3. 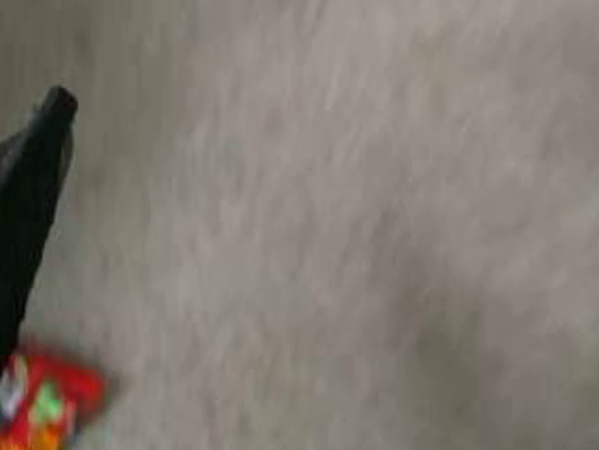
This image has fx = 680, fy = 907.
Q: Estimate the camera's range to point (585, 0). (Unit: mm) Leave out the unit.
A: 183
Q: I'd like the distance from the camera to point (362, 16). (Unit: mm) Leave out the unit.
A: 199
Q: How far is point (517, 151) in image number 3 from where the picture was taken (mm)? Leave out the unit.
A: 186
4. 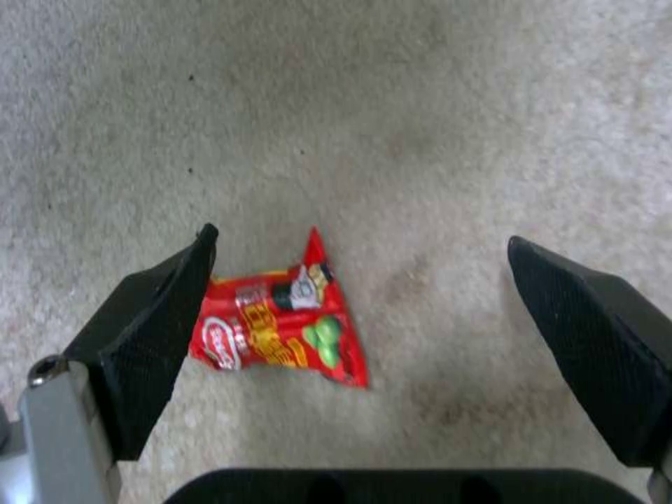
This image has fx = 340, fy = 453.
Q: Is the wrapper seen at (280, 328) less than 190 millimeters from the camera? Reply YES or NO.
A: YES.
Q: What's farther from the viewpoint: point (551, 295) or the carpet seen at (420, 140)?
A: carpet seen at (420, 140)
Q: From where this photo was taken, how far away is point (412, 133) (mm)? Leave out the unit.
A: 171
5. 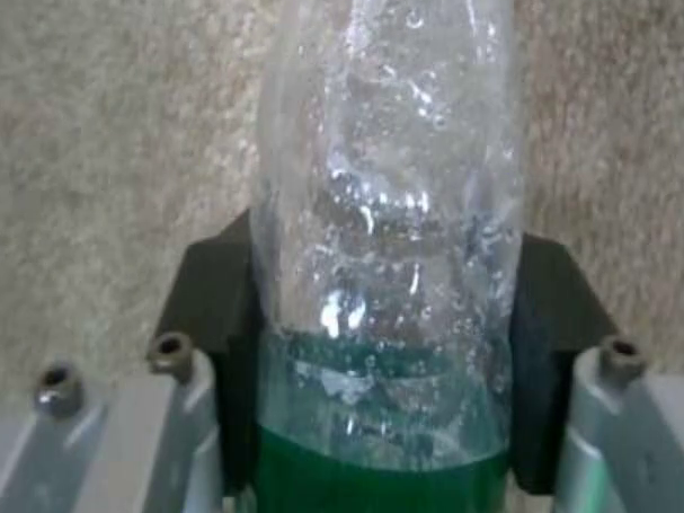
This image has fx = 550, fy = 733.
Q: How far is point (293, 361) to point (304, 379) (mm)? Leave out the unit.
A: 3
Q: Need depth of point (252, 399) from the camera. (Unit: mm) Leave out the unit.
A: 97
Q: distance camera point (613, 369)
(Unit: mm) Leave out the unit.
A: 85
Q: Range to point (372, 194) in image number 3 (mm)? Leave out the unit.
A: 196
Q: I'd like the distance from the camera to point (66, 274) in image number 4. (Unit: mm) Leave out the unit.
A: 180
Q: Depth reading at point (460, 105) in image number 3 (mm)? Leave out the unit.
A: 190
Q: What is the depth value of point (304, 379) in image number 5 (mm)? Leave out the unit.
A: 95
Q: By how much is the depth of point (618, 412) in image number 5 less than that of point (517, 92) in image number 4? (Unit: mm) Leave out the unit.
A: 87
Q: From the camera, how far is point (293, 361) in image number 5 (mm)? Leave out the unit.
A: 96
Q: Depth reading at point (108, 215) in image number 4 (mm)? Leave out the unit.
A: 183
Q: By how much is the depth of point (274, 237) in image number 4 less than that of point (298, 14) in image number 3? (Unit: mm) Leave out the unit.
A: 34
